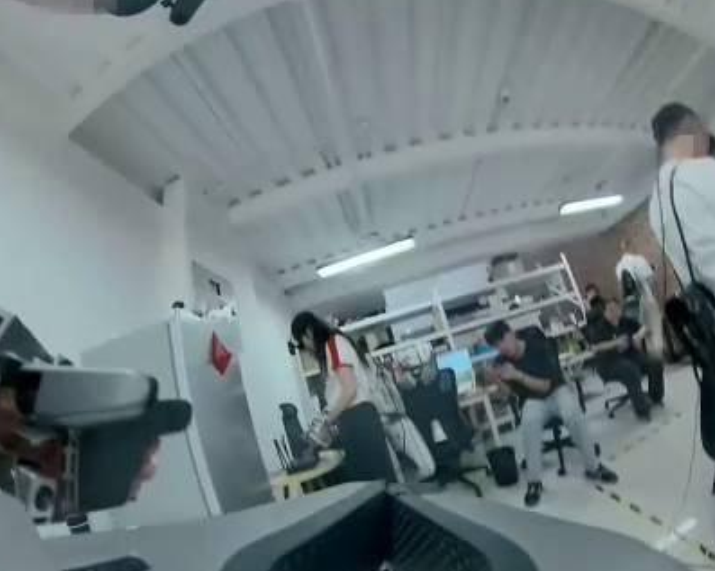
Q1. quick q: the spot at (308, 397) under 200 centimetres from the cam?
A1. no

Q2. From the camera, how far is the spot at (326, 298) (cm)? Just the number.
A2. 405.7

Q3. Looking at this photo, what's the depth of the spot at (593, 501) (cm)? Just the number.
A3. 89.8

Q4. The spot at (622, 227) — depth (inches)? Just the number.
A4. 134.4

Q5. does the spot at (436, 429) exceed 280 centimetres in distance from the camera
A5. no

